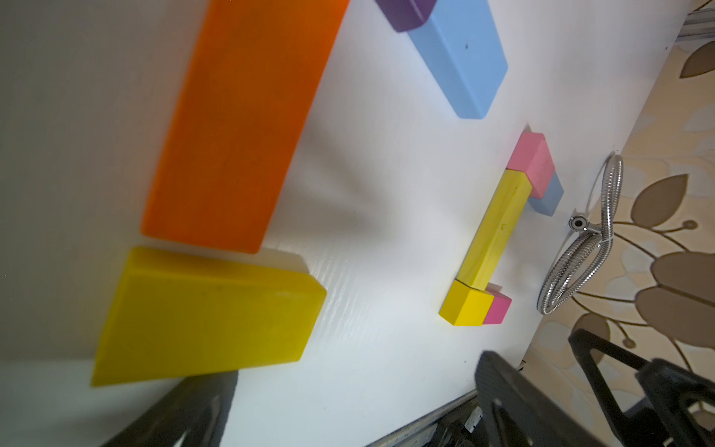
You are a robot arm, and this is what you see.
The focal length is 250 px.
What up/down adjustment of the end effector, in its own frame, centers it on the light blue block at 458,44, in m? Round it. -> 0.10 up
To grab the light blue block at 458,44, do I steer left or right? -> right
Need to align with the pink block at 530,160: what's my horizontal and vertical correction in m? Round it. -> 0.13 right, 0.04 up
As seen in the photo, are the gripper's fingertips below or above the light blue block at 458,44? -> below
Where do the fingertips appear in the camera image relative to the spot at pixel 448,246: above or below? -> below
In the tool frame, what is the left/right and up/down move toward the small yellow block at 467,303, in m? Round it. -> 0.09 right, 0.05 down
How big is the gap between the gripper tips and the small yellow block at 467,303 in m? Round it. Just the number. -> 0.13
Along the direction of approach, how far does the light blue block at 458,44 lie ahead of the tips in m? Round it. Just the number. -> 0.05
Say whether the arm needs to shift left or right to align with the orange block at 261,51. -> left
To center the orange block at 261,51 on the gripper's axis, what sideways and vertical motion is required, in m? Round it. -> 0.02 left, 0.10 up
